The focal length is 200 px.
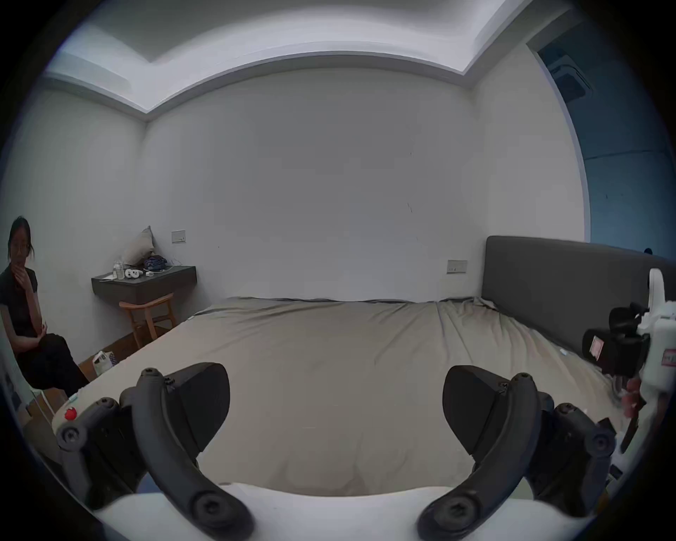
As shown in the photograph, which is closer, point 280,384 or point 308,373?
point 280,384

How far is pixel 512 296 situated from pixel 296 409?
1324mm

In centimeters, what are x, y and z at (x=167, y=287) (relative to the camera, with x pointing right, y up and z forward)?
(-116.2, -11.1, 103.4)

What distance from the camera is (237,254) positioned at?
133.1 centimetres

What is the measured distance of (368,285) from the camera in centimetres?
134.5

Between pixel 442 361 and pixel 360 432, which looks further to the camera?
pixel 442 361

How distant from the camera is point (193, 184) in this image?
123.8 cm

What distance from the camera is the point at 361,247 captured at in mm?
1299

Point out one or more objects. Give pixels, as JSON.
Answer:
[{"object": "person", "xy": [24, 315]}, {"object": "wooden stool", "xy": [150, 317]}, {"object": "dark wall shelf", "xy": [143, 283]}]

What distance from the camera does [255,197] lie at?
4.116 feet

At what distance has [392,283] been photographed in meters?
1.338

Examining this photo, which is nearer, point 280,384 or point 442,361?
point 280,384

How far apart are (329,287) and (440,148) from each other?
1.293 metres

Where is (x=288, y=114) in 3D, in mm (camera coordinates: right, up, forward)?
(-359, 1132, 1134)

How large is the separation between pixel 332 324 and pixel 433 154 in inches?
51.68

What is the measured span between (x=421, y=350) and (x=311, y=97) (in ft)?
5.689

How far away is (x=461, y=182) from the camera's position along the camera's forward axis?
1.185m

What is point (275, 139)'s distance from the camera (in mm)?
1174
